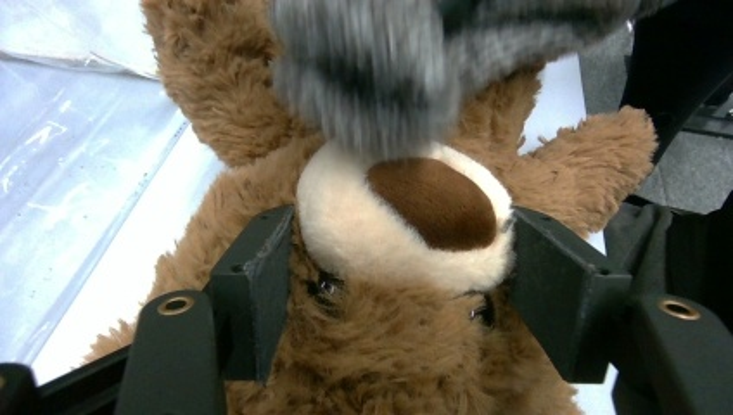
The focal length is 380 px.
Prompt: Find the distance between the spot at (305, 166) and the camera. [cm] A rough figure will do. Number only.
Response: 11

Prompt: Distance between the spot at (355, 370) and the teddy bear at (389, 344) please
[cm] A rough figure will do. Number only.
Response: 1

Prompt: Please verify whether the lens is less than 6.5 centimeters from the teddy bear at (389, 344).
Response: no

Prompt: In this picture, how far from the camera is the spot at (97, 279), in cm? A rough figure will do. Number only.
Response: 20

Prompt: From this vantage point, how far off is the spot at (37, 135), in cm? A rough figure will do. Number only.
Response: 25

